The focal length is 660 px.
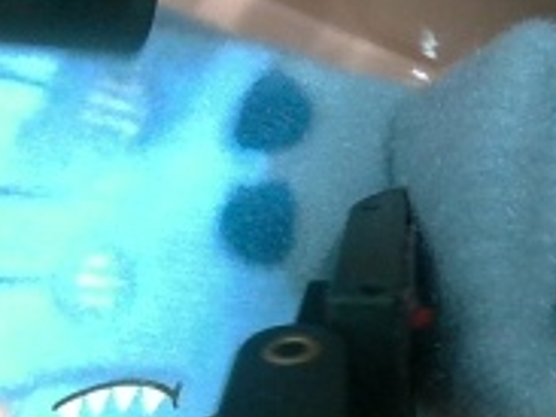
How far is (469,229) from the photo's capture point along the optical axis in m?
0.084

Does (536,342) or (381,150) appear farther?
(381,150)

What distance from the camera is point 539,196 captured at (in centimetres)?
8.2

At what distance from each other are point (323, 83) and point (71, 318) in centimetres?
5.0

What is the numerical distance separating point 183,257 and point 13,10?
0.142ft

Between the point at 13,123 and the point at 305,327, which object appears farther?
the point at 13,123

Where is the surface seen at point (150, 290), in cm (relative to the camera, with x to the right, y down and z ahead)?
(-1.8, 1.2, 10.2)

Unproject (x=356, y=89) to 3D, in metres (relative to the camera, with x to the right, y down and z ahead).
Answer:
(0.012, -0.018, 0.102)

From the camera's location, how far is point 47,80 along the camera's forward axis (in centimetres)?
10.2

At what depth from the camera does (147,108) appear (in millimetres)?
99

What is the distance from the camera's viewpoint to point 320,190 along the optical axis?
0.101 metres

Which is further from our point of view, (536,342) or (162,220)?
(162,220)

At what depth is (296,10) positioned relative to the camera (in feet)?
0.629

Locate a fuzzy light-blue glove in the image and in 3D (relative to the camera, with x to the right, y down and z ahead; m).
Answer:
(98,257), at (-0.025, 0.007, 0.103)

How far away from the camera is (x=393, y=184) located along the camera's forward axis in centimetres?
10.1

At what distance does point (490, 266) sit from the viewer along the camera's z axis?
80mm

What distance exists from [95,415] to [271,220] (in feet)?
0.125
